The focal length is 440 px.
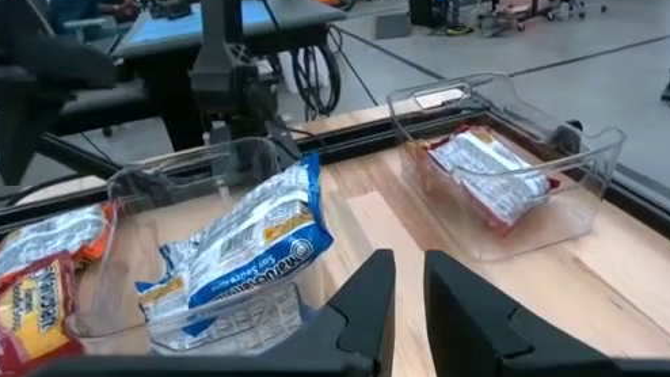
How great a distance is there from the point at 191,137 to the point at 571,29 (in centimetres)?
467.5

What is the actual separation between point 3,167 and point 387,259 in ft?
1.104

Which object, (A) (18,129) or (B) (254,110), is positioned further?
(B) (254,110)

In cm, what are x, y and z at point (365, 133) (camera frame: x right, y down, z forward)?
(5.0, -8.7, 70.0)

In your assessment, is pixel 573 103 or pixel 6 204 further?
pixel 573 103

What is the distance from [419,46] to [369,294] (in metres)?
4.797

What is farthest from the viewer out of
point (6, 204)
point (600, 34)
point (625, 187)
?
point (600, 34)

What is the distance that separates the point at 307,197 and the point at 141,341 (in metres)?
0.141

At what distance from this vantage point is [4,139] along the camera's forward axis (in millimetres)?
323

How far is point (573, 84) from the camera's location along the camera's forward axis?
3.112m

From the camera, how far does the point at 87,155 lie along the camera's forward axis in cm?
57.5

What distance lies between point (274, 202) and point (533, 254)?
26.8 cm

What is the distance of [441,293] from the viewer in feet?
0.282

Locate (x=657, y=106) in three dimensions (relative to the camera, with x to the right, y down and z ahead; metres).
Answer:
(2.020, -0.516, 2.604)

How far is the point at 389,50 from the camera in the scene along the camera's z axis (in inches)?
179.12

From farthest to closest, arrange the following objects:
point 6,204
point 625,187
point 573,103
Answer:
point 573,103 > point 6,204 > point 625,187

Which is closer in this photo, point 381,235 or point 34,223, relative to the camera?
point 381,235

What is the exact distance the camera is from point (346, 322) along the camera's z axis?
68 millimetres

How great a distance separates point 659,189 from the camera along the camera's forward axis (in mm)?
1857

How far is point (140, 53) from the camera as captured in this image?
0.884 meters

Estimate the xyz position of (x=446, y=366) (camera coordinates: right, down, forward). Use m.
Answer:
(0.022, 0.035, 0.084)

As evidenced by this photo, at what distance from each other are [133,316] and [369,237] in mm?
251

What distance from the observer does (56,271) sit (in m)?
0.461
